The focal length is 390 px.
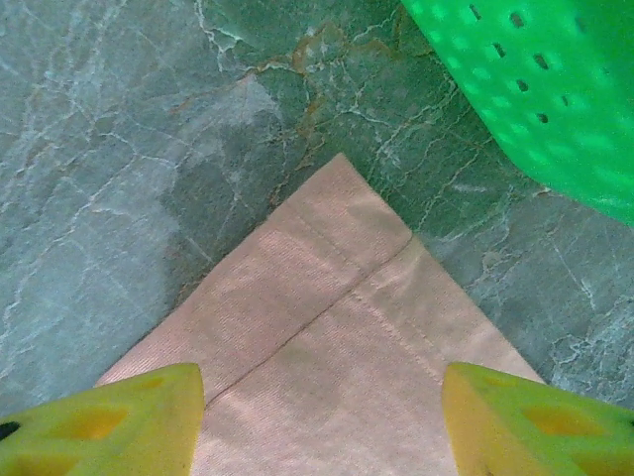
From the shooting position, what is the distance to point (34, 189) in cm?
10.2

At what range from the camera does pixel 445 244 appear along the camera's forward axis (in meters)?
0.119

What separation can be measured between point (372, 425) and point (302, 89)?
0.108 metres

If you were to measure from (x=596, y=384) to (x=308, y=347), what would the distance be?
10.4cm

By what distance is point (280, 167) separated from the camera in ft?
0.355

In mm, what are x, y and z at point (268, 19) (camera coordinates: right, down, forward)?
(-14, -56, 100)

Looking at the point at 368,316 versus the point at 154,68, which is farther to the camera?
the point at 368,316

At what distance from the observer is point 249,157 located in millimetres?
107

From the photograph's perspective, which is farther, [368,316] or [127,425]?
[368,316]

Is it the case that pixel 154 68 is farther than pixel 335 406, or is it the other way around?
pixel 335 406

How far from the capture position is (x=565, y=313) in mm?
128

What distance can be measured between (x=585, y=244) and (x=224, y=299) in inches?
4.55

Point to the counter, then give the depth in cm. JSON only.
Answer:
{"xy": [119, 150], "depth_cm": 10.3}

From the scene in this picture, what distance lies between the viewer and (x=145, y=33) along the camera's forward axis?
98mm

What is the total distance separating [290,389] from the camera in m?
0.122

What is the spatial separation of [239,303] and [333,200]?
4.1 centimetres

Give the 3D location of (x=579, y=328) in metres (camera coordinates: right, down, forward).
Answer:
(0.088, 0.032, 0.130)

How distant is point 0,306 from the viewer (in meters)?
0.107
